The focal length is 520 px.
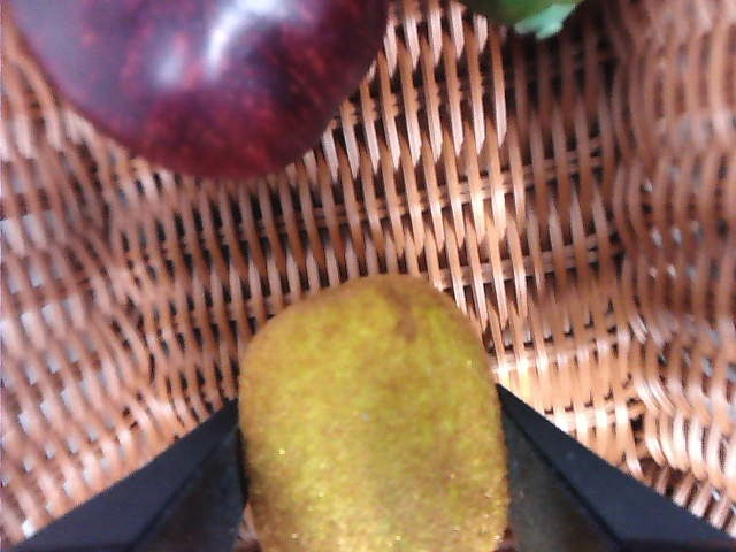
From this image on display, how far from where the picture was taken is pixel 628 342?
0.434 feet

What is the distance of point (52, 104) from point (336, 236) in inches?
3.12

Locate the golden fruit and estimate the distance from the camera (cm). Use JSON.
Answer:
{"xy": [374, 420], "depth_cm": 8.5}

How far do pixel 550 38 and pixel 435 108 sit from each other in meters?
0.030

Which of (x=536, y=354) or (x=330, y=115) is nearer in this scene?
(x=330, y=115)

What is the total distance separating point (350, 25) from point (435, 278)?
0.070 m

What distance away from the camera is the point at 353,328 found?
0.090 m

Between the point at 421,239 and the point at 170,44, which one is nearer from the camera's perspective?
the point at 170,44

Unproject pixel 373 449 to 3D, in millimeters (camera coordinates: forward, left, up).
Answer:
(85, 1, -28)

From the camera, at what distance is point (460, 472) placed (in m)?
0.089

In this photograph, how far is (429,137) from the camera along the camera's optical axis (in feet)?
0.430

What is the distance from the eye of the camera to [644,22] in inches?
4.09

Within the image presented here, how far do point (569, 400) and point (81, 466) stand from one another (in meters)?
0.131

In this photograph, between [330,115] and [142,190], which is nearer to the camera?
[330,115]

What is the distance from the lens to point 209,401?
15.4 centimetres

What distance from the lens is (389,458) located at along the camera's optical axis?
0.279ft

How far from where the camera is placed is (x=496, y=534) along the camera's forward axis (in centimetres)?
9.7

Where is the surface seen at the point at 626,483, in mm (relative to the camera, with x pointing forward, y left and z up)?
(80, -38, -32)
